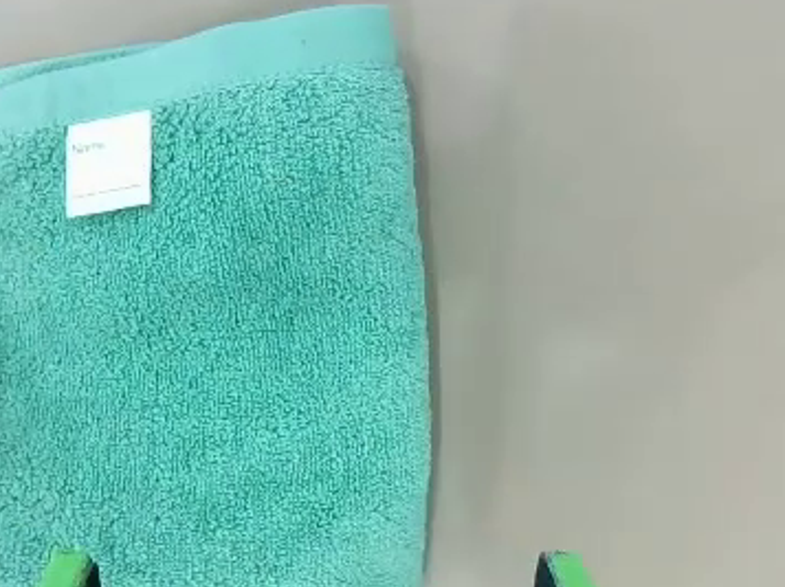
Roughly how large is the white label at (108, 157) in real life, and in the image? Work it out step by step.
Actual span ≈ 3.1 cm
Edges: (108, 119), (108, 212)
Apparent span = 212 − 119 = 93 px
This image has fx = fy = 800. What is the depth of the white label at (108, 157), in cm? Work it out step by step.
Depth = focal length × actual span / apparent span = 800 × 3.1 / 93 = 26.7 cm
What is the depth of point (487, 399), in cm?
25.0
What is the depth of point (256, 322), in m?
0.250
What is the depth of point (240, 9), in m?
0.249
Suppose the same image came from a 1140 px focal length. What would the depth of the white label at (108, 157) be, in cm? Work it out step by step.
Depth = focal length × actual span / apparent span = 1140 × 3.1 / 93 = 38.0 cm
